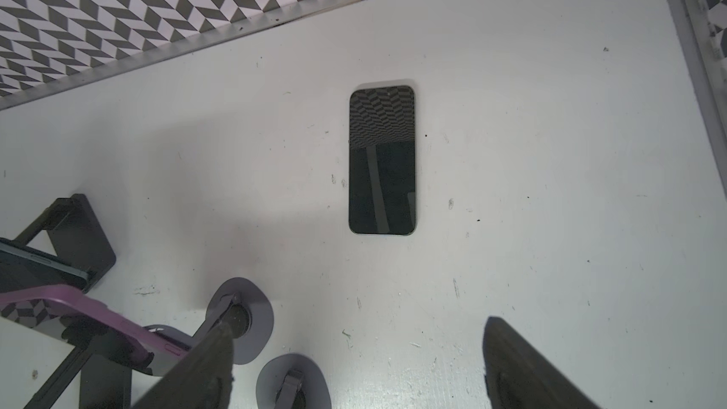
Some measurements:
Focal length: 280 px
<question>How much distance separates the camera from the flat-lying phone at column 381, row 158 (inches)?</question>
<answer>11.6</answer>
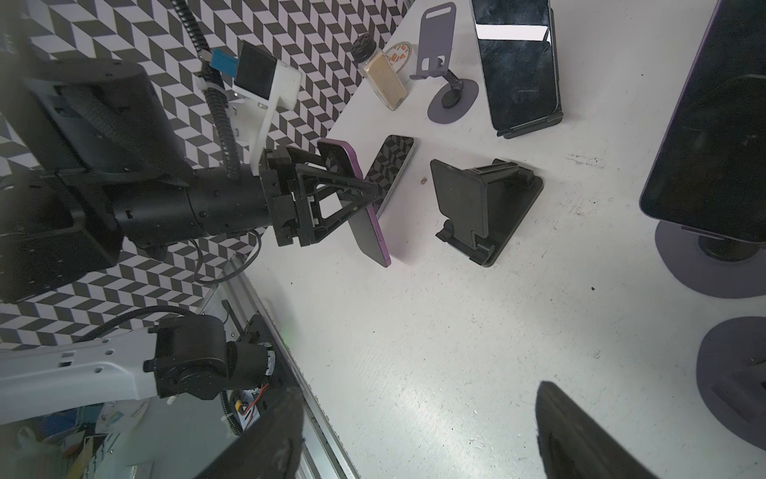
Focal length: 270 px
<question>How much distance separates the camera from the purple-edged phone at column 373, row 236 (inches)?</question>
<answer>12.2</answer>
